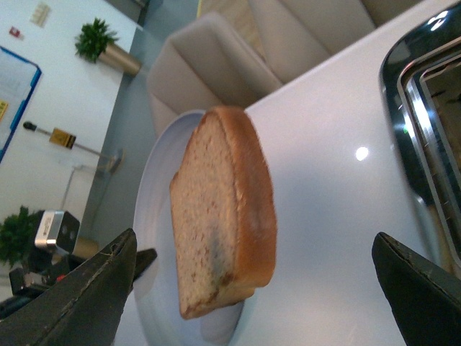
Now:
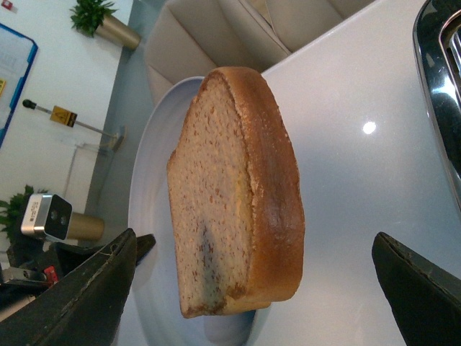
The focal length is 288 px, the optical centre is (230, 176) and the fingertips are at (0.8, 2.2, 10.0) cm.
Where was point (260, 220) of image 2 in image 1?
[243, 221]
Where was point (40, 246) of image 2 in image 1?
[50, 259]
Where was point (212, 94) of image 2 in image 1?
[210, 127]
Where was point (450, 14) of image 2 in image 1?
[406, 64]
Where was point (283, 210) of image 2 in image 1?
[260, 214]
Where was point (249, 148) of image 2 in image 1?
[236, 169]
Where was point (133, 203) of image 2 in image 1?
[137, 220]
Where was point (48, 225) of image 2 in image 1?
[59, 238]
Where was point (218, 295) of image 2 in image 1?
[212, 287]
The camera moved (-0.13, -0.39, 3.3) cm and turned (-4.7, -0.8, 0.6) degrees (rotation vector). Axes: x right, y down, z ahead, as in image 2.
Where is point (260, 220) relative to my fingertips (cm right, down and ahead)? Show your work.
Match in image 1: (243, 221)
Lens distortion: small
Without the rotation = (243, 221) rotated by (4.7, 0.8, -0.6) degrees = (247, 197)
Shift in y = 197 − 220 = -23 px
Pixels from centre = 197 − 176 = 21 px
Depth = (focal length × move down − pixels from centre × move ahead) ÷ shift = (288 × (-0.39) − 21 × 3.3) ÷ (-23) = (-112.32 − 69.3) ÷ (-23) = -181.62 ÷ (-23) = 7.9 cm
Right of the camera = (x − centre x) × depth ÷ focal length = (260 − 230) × 7.9 ÷ 288 = 0.8 cm
Down from the camera = (y − centre y) × depth ÷ focal length = (220 − 176) × 7.9 ÷ 288 = 1.2 cm
Offset = (right, down, depth) − fingertips = (0.8, 1.2, 7.9) − (0.8, 2.2, 10.0) = (0.0, -1.0, -2.1) cm
Would the fingertips close on that exact spot? no
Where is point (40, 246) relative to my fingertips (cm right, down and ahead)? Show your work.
Match in image 1: (50, 259)
Lens distortion: small
Without the rotation = (50, 259) rotated by (4.7, 0.8, -0.6) degrees = (60, 235)
Shift in x = 60 − 40 = 20 px
Pixels from centre = 60 − 230 = -170 px
Depth = (focal length × move right − pixels from centre × move ahead) ÷ shift = (288 × (-0.13) − (-170) × 3.3) ÷ 20 = (-37.44 − (-561)) ÷ 20 = 523.56 ÷ 20 = 26.2 cm
Right of the camera ≈ -17.5 cm
Down from the camera ≈ 6.5 cm
Offset = (right, down, depth) − fingertips = (-17.5, 6.5, 26.2) − (0.8, 2.2, 10.0) = (-18.3, 4.3, 16.2) cm
Would the fingertips close on that exact spot? no
